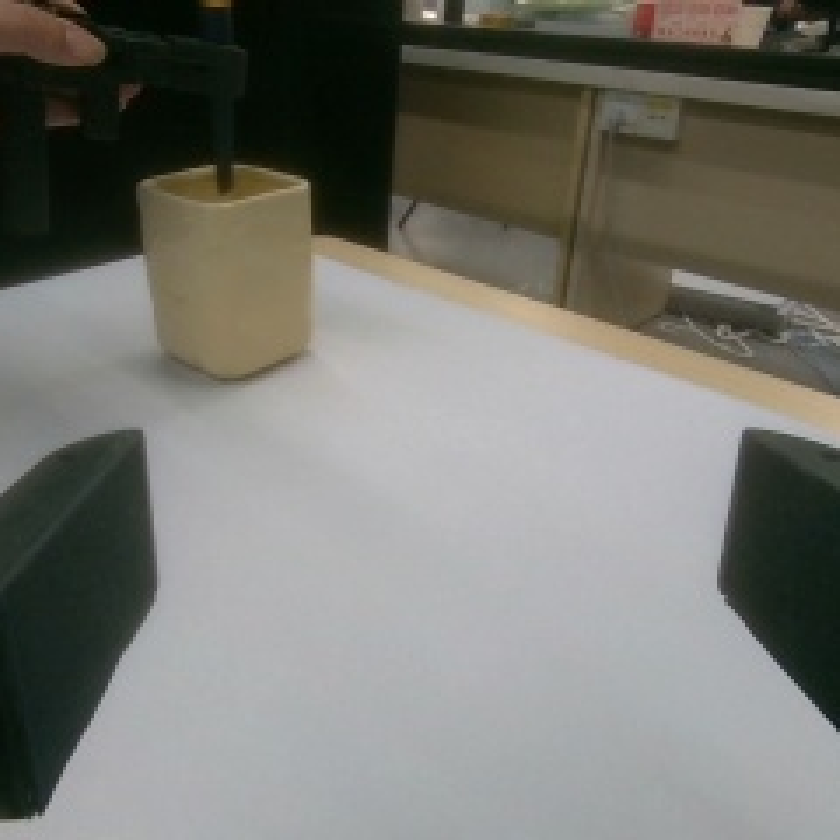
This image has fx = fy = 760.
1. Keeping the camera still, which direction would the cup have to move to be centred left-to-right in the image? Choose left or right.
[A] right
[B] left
A
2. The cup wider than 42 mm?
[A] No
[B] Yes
B
